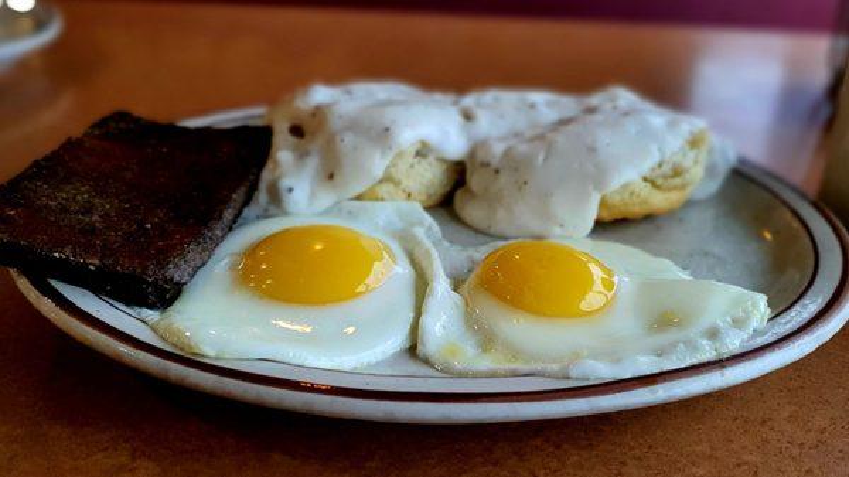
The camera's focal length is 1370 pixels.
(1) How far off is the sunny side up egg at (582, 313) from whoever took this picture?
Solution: 37.4 cm
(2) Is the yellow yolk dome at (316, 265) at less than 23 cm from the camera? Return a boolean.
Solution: false
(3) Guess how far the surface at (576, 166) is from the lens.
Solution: 43.7 cm
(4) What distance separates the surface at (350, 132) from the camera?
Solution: 44.0 cm
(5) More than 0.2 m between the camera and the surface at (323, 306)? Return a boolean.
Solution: true
